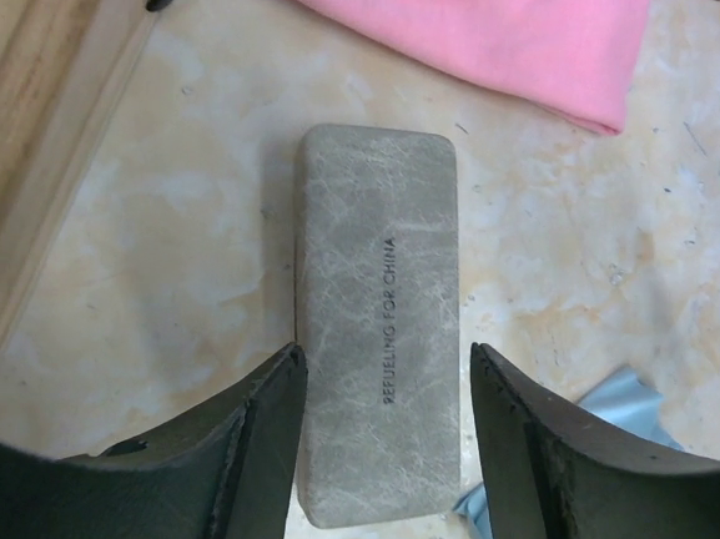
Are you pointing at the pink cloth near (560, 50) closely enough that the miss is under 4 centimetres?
no
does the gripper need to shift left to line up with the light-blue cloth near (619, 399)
no
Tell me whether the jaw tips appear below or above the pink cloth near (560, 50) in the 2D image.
below
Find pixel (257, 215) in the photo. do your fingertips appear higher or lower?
lower
